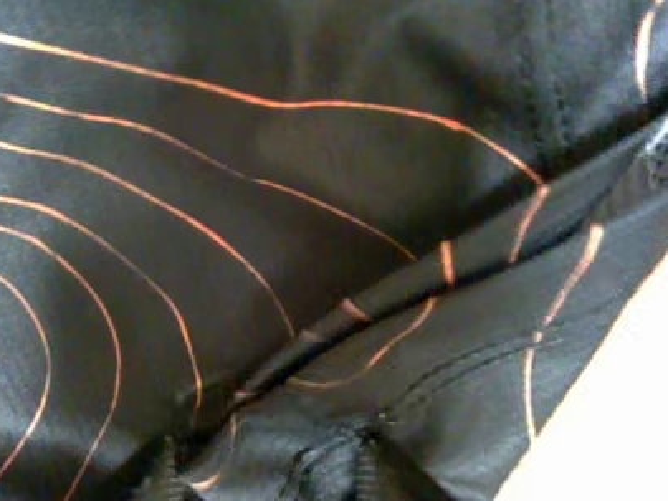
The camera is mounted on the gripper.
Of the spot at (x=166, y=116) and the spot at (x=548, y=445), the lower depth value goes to the spot at (x=166, y=116).
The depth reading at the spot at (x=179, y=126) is 0.073 meters.
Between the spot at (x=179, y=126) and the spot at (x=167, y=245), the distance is 0.018 meters.
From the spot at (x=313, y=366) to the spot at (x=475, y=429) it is 0.031 meters.
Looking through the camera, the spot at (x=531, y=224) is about 0.082 meters away.
